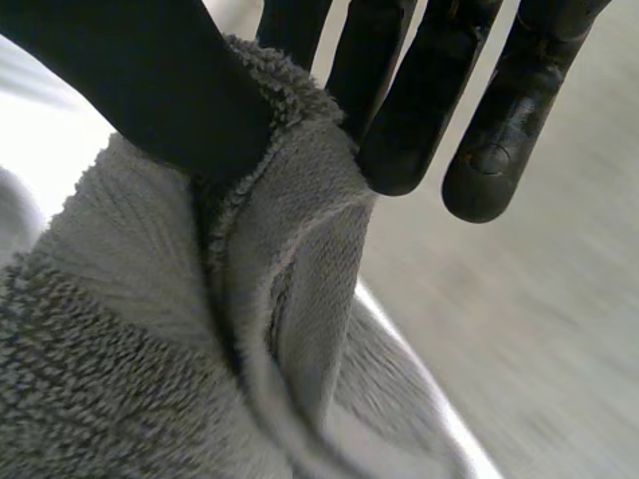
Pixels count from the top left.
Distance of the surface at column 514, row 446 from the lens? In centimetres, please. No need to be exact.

61 cm.

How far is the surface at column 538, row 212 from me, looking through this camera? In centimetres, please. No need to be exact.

62 cm.

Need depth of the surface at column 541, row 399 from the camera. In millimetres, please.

602 mm.

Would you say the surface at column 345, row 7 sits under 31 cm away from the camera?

No.

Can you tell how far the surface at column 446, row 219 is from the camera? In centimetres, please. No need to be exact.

67 cm.

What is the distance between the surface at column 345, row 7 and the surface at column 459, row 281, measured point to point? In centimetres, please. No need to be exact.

44 cm.

